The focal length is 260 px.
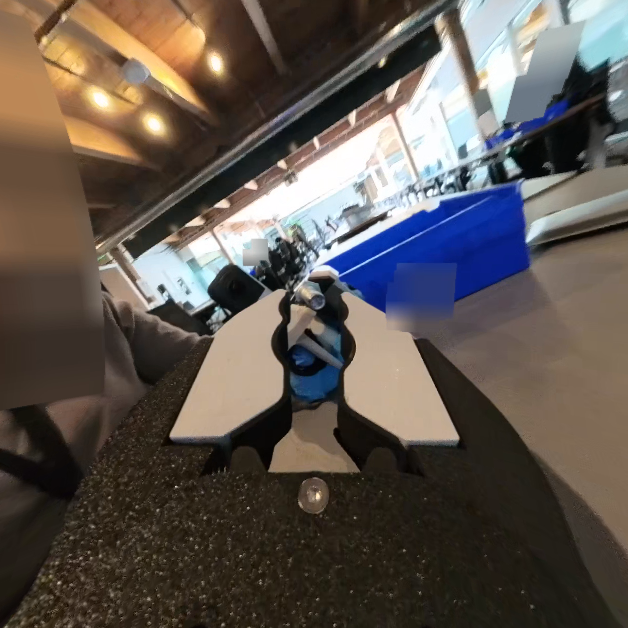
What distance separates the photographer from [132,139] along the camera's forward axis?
4015 mm

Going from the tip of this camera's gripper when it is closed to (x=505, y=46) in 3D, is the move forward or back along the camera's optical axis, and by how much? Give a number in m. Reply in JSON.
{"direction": "forward", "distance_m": 4.588}

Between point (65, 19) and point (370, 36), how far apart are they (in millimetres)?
3808

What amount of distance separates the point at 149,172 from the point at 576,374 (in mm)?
6162

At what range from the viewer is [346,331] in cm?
9.7

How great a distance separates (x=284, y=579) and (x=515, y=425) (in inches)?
7.32

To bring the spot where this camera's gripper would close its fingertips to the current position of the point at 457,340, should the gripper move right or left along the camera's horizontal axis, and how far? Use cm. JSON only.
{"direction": "right", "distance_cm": 14.8}

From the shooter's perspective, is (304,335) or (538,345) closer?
(304,335)

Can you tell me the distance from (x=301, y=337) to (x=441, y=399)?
0.122m

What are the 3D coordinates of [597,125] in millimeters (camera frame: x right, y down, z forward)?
(2490, -1658, 2312)

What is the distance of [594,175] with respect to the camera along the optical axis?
1.638 feet

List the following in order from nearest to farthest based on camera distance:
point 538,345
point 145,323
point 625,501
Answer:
point 625,501, point 538,345, point 145,323

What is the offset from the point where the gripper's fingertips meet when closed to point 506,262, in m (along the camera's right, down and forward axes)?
(0.235, -0.053, 0.178)

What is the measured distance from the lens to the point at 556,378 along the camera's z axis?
0.594 ft

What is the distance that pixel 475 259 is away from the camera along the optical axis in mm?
319

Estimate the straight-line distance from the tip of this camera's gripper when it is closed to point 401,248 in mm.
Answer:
208

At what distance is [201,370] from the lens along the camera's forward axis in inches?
3.16

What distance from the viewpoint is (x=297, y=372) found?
21.9 cm

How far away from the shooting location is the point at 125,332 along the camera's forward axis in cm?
38.9

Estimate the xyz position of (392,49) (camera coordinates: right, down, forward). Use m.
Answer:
(1.158, -3.930, 3.910)

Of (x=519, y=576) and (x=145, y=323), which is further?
(x=145, y=323)

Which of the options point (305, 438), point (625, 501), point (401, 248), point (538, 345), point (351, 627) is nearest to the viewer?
point (351, 627)

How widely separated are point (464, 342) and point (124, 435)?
27.9 cm

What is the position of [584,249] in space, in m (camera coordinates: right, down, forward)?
(0.309, -0.074, 0.300)

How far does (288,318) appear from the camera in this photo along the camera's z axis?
125 mm

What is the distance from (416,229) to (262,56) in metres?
4.893

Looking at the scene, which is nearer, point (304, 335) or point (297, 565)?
point (297, 565)
